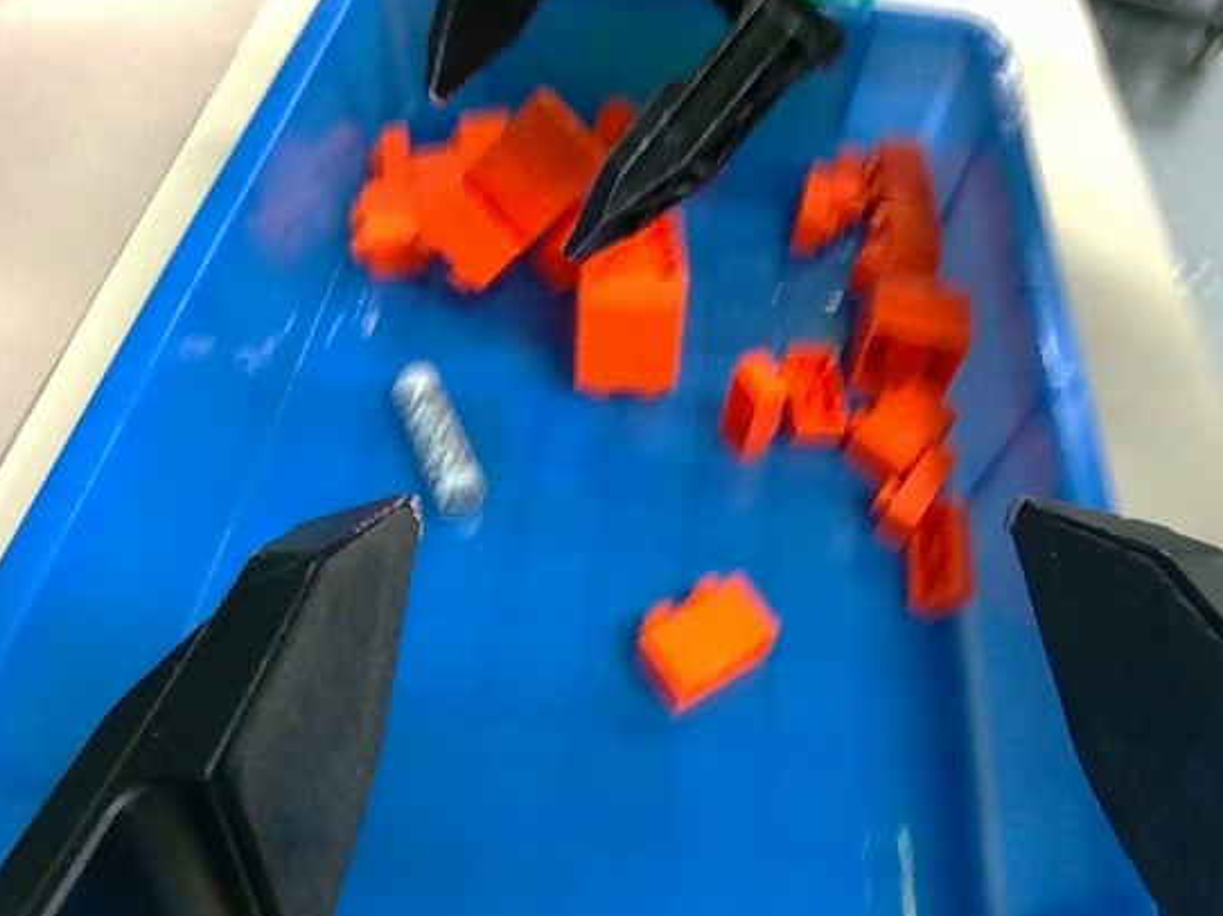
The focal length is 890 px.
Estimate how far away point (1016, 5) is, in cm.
43.3
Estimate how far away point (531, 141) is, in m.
0.283
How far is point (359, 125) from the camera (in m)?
0.301
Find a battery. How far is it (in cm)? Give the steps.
Location: (436, 438)
Endpoints: (414, 451), (463, 429)
Size in the image = √((463 - 414)² + (451 - 429)²) = 54 px
Physical size ≈ 1.5 cm
Depth = focal length · physical size / size in the image = 890 · 1.5 / 54 = 24.7 cm
